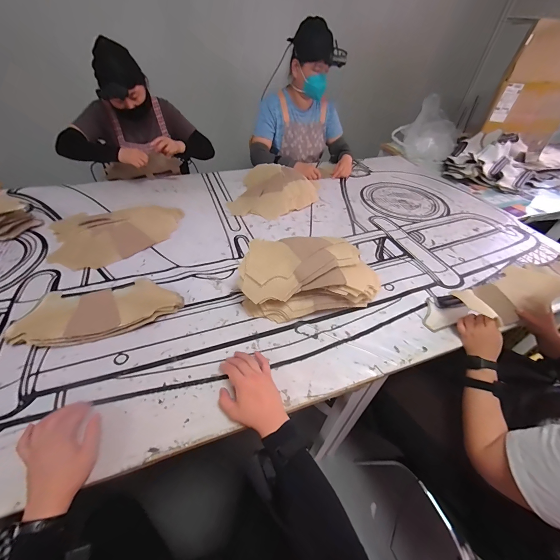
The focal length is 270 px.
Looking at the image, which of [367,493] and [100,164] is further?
[100,164]

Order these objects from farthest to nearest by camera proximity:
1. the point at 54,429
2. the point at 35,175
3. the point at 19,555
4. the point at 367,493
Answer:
1. the point at 35,175
2. the point at 367,493
3. the point at 54,429
4. the point at 19,555

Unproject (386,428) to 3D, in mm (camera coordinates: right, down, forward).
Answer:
(325, 453, 823)

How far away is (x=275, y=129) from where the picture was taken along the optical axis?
1.374 m

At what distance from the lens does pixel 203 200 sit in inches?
44.28

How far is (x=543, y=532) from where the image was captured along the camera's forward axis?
514 millimetres

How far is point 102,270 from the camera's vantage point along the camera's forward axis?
0.806 metres

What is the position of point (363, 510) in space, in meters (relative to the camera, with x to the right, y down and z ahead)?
(0.310, 0.859, 1.005)

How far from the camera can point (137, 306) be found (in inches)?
26.62

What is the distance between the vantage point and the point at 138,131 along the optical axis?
4.161ft

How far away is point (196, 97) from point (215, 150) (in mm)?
237

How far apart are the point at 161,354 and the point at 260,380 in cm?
24.9

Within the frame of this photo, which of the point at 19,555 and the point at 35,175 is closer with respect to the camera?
the point at 19,555

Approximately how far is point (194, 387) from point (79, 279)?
1.719ft

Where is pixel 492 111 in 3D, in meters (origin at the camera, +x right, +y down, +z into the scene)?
(1.088, -0.862, 1.381)

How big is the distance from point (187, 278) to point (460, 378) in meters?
0.773

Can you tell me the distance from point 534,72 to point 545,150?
21.30 inches

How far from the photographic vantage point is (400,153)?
1.676 meters

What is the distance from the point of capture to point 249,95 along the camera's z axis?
139.4cm

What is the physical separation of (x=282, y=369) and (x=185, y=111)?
1384mm

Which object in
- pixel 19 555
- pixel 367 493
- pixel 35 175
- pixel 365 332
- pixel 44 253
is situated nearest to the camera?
pixel 19 555

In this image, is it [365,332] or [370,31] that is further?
[370,31]

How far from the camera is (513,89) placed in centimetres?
132.1
